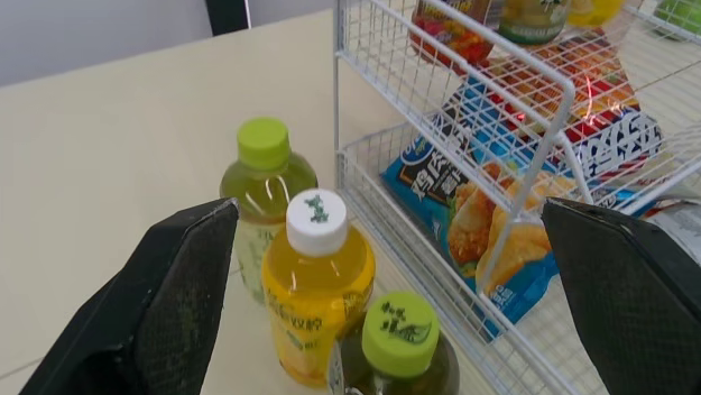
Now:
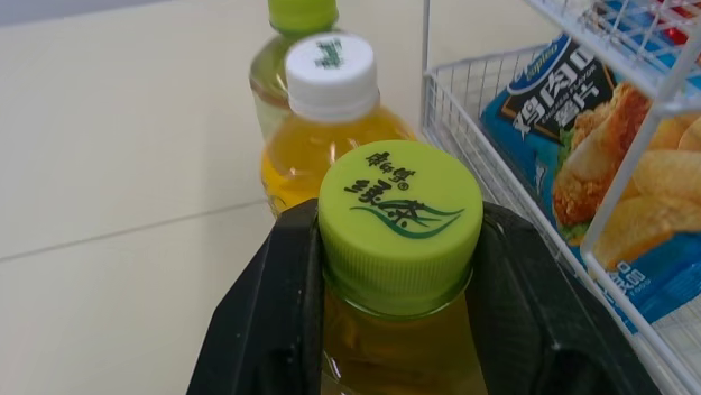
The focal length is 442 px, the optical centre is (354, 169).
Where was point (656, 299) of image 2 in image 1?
[520, 303]
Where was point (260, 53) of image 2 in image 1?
[228, 175]
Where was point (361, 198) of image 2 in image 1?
[389, 330]
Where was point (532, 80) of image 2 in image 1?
[420, 155]
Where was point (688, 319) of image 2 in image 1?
[539, 309]
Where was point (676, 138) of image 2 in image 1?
hidden
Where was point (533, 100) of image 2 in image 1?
[423, 172]
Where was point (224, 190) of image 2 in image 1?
hidden
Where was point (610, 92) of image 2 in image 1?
hidden
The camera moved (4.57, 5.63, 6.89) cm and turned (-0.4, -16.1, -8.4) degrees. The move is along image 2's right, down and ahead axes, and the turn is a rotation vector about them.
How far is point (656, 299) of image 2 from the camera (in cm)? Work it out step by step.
Match in image 1: (520, 303)
Lens distortion: small
Corrected for the turn = (520, 303) rotated by (0.4, 16.1, 8.4) degrees = (655, 357)
Parallax in y = 357 - 299 = 58 px
Pixels from centre = 357 - 169 = 188 px
Depth = (focal length * move down - pixels from centre * move ahead) / parallax = (442 * 5.63 - 188 * 6.89) / 58 = (2488.46 - 1295.32) / 58 = 1193.14 / 58 = 20.6 cm
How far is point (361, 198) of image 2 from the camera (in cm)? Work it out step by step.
Match in image 1: (389, 330)
Lens distortion: small
Corrected for the turn = (389, 330) rotated by (0.4, 16.1, 8.4) degrees = (494, 349)
Parallax in y = 349 - 198 = 151 px
Pixels from centre = 349 - 169 = 180 px
Depth = (focal length * move down - pixels from centre * move ahead) / parallax = (442 * 5.63 - 180 * 6.89) / 151 = (2488.46 - 1240.2) / 151 = 1248.26 / 151 = 8.3 cm
